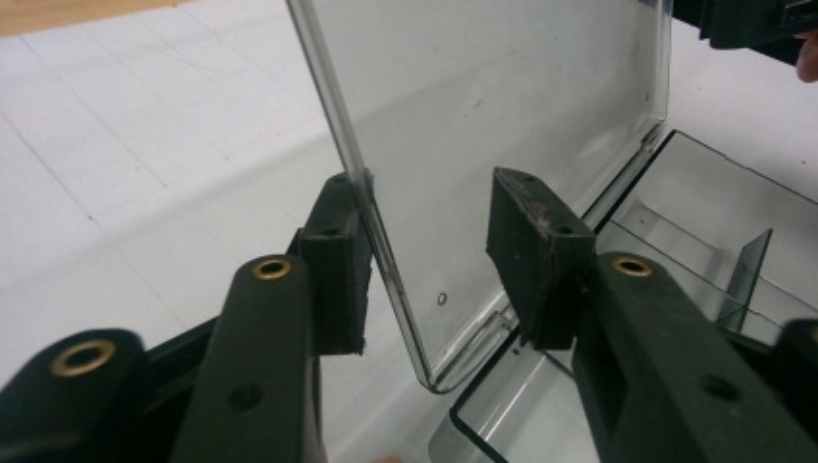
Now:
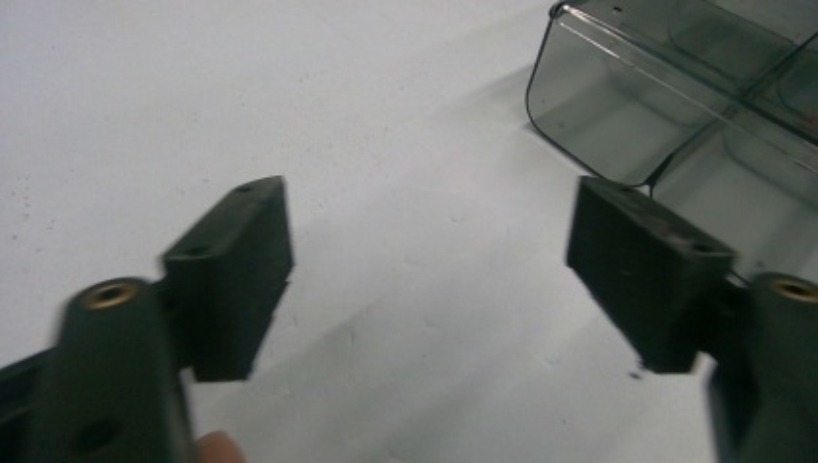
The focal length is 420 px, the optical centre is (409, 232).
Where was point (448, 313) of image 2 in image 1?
out of view
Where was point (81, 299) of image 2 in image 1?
on the gripper
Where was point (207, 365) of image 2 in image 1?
on the gripper
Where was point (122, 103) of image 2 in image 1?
out of view
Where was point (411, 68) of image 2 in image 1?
hidden
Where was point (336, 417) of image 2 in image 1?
out of view
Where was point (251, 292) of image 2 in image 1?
on the gripper
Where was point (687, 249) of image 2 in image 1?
on the gripper
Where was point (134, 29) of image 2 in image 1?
out of view
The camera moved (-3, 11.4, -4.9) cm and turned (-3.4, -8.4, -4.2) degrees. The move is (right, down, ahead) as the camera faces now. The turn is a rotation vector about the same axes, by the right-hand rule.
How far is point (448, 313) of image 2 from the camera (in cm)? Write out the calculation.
Match in image 1: out of view, so can't triangulate
Depth ≈ 12.6 cm
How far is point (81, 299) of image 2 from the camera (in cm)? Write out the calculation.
Match in image 1: it moves with the camera, so can't triangulate
Depth ≈ 6.7 cm
